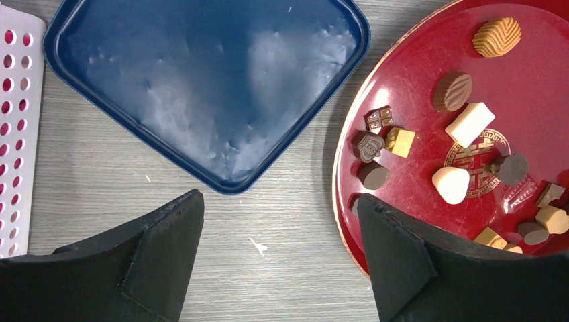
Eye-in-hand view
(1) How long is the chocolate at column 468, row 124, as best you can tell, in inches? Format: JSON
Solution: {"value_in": 1.5}
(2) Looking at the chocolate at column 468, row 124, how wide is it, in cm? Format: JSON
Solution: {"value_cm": 2.4}
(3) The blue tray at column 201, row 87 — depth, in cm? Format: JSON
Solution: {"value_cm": 23.3}
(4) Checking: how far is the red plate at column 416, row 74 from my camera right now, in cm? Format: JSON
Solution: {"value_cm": 24.9}
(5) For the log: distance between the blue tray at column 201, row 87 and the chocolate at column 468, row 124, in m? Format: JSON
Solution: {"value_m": 0.228}
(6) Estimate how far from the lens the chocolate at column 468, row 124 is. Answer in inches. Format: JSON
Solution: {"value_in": 9.8}
